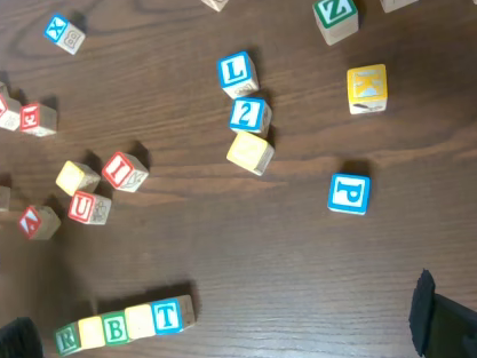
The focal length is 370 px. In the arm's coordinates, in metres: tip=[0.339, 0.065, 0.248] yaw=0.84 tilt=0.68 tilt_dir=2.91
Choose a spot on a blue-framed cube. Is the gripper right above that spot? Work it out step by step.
Blue-framed cube: at (349, 196)
Spot straight below the gripper: (323, 282)
Gap right in the image ≈ 0.027 m
Gap up in the image ≈ 0.071 m
Image right, in the arm's axes = (cos(yaw), sin(yaw)) = (cos(0.84), sin(0.84)) = (0.667, 0.745)
Image up, in the arm's axes = (-sin(yaw), cos(yaw)) = (-0.745, 0.667)
Move = gap right * image right + gap up * image up = 0.027 * (0.667, 0.745) + 0.071 * (-0.745, 0.667) = (-0.035, 0.067) m
Goal = tip + move = (0.339, 0.065) + (-0.035, 0.067) = (0.304, 0.132) m
Length of the move = sqrt((-0.035)^2 + 0.067^2) = 0.076 m
Lined up (within 0.02 m)? 0.076 >= 0.02, so no
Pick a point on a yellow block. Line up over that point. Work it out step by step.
Yellow block: at (137, 315)
Spot straight below the gripper: (323, 282)
Gap right in the image ≈ -0.173 m
Gap up in the image ≈ -0.033 m
Image right, in the arm's axes = (cos(yaw), sin(yaw)) = (cos(0.84), sin(0.84)) = (0.667, 0.745)
Image up, in the arm's axes = (-sin(yaw), cos(yaw)) = (-0.745, 0.667)
Move = gap right * image right + gap up * image up = -0.173 * (0.667, 0.745) + (-0.033) * (-0.745, 0.667) = (-0.091, -0.151) m
Goal = tip + move = (0.339, 0.065) + (-0.091, -0.151) = (0.248, -0.086) m
Length of the move = sqrt((-0.091)^2 + (-0.151)^2) = 0.176 m
Lined up before moving (within 0.02 m)? 0.176 >= 0.02, so no
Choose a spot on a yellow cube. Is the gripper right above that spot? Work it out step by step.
Yellow cube: at (366, 86)
Spot straight below the gripper: (323, 282)
Gap right in the image ≈ 0.046 m
Gap up in the image ≈ 0.162 m
Image right, in the arm's axes = (cos(yaw), sin(yaw)) = (cos(0.84), sin(0.84)) = (0.667, 0.745)
Image up, in the arm's axes = (-sin(yaw), cos(yaw)) = (-0.745, 0.667)
Move = gap right * image right + gap up * image up = 0.046 * (0.667, 0.745) + 0.162 * (-0.745, 0.667) = (-0.090, 0.142) m
Goal = tip + move = (0.339, 0.065) + (-0.090, 0.142) = (0.249, 0.207) m
Length of the move = sqrt((-0.090)^2 + 0.142^2) = 0.168 m
Lined up (within 0.02 m)? 0.168 >= 0.02, so no
